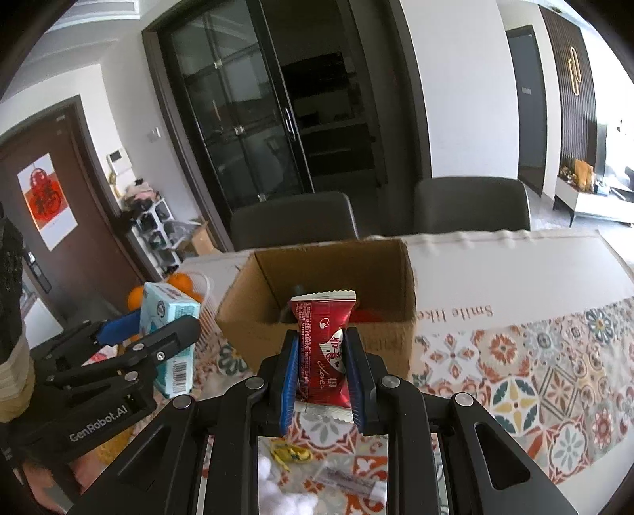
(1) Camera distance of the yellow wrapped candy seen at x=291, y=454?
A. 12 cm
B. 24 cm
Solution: B. 24 cm
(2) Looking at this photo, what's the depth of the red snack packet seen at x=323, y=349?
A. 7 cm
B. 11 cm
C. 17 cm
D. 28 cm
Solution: B. 11 cm
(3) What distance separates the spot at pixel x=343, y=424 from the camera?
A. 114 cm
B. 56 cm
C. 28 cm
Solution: C. 28 cm
